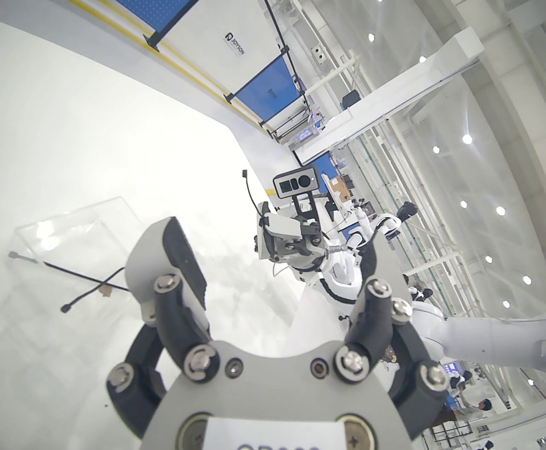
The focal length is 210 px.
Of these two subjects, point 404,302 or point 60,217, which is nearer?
point 404,302

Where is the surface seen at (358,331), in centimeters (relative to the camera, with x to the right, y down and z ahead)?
(2.7, 3.7, 6.9)

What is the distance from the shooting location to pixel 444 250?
5.064 meters

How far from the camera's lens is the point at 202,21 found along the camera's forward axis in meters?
1.915

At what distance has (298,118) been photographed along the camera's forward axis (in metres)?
4.671

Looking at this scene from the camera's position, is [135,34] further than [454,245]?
No

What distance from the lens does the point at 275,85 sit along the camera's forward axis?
3366mm

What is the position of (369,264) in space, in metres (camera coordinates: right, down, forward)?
(0.046, 0.020, 0.103)

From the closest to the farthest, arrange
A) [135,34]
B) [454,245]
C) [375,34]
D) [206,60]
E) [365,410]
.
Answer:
[365,410] < [135,34] < [206,60] < [375,34] < [454,245]

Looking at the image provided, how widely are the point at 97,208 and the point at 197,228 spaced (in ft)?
0.471

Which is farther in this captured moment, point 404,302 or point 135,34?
point 135,34

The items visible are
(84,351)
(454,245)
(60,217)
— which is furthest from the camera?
(454,245)

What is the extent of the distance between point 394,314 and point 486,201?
5.742 m

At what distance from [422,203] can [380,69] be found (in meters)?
3.341

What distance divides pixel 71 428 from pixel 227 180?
0.472 m

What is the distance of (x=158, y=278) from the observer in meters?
0.076

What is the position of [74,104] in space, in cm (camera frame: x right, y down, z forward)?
(-26.3, -15.5, 24.2)

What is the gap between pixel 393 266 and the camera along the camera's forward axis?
97 millimetres

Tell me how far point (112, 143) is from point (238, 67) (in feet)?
10.318

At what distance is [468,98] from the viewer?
333.3cm

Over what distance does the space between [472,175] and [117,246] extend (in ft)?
18.922

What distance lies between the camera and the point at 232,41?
2.268 metres

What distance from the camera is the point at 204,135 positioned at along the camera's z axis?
0.526 metres
